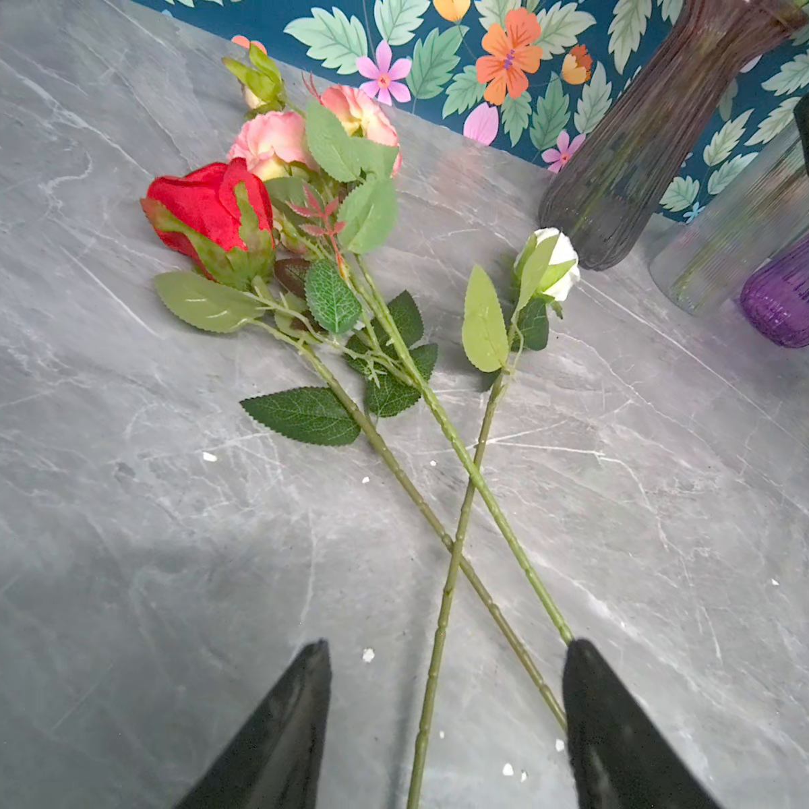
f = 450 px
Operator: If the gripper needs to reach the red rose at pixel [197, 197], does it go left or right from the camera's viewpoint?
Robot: left
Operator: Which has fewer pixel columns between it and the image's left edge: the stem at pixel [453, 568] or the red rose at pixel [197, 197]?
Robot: the red rose
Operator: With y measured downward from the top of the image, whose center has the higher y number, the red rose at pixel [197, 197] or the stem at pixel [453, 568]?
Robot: the stem
